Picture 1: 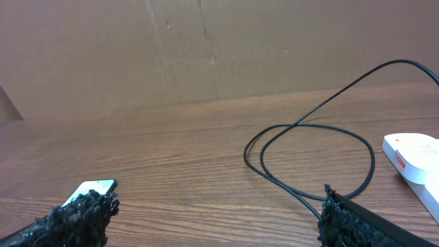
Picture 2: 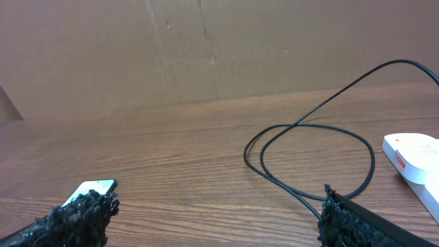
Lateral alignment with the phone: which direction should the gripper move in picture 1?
left
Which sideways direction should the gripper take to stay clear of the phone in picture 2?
right
